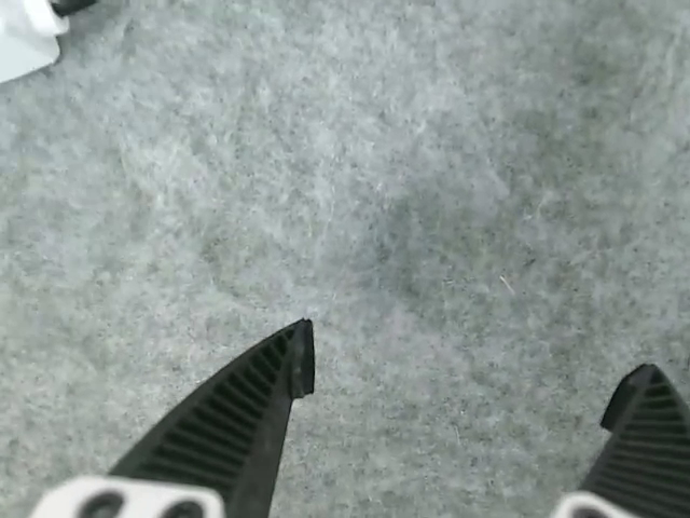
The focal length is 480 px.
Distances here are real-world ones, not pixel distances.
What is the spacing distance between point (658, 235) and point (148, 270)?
16.7 cm

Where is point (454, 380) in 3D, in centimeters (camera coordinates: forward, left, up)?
(16.6, -3.4, -4.1)

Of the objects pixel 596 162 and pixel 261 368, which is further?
pixel 596 162

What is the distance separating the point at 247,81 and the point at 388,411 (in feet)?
0.381

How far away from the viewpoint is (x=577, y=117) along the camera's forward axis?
0.156 metres

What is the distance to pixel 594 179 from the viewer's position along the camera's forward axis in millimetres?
159

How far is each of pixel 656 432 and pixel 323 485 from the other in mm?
112

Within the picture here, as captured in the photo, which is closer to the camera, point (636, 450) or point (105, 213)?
point (636, 450)

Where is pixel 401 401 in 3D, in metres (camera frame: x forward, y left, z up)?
(0.166, -0.016, -0.049)

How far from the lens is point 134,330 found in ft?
0.511

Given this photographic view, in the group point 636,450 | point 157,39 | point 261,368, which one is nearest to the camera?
point 636,450

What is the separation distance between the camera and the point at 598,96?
6.11 inches

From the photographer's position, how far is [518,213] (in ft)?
0.521

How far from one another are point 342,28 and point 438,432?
0.135 m

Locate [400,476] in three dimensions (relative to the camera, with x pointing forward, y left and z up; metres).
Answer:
(0.170, -0.016, -0.076)

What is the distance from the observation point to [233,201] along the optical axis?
0.497 feet

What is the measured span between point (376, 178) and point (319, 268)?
0.112 feet

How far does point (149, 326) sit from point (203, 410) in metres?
0.075

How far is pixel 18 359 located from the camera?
155 millimetres

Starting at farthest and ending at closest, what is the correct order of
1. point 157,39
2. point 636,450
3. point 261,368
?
1. point 157,39
2. point 261,368
3. point 636,450

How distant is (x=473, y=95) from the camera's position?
15.3 cm

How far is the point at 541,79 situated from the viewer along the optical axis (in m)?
0.153
